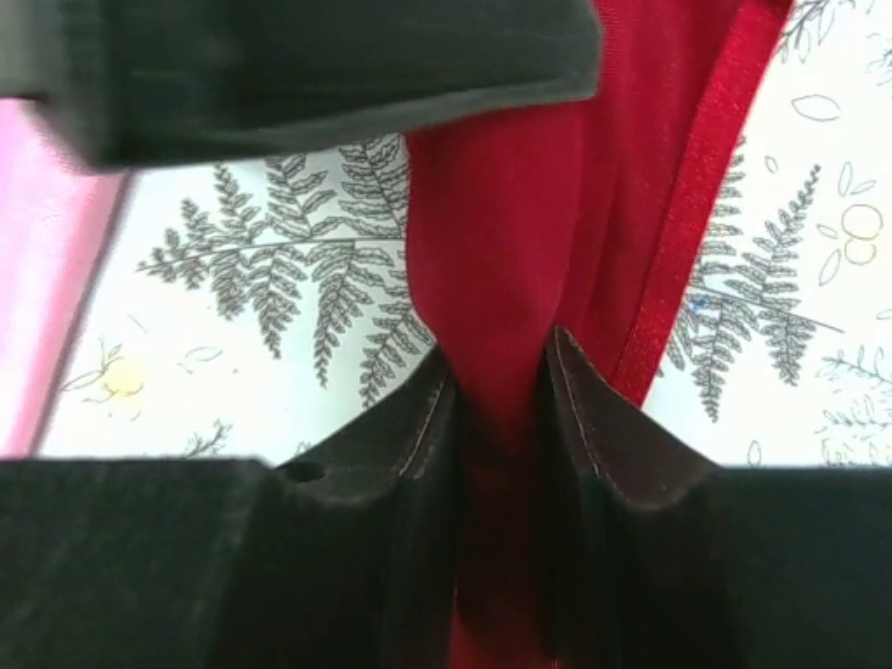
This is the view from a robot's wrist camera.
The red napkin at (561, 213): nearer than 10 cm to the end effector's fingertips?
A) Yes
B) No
A) Yes

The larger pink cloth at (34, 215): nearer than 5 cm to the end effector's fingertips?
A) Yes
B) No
B) No

